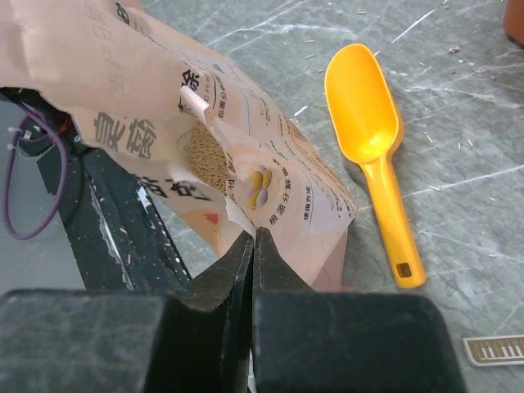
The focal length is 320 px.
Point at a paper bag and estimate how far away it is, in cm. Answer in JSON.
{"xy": [139, 85], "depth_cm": 12.3}
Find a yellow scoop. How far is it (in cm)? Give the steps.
Position in the image: (366, 119)
Edges: (345, 47), (414, 287)
Apparent span = sqrt((414 - 345)**2 + (287 - 47)**2) = 250 px
True span ~ 22.7 cm
Distance from the camera = focal length * true span / apparent span = 320 * 22.7 / 250 = 29.1 cm
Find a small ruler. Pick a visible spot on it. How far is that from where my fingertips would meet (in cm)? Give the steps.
Where the fingertips would meet: pixel (256, 235), depth ~ 14.9 cm
Small ruler: pixel (501, 350), depth ~ 24.3 cm
Ahead = object depth - fingertip depth = 24.3 - 14.9 = 9.4 cm
Right of the fingertips ~ 18.3 cm
Down from the fingertips ~ 10.0 cm
Total distance = sqrt(ahead**2 + right**2 + down**2) = sqrt(9.4**2 + 18.3**2 + 10.0**2) = 22.9 cm
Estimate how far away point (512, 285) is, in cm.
25.8
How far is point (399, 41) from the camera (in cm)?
35.6
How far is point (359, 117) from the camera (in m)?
0.306
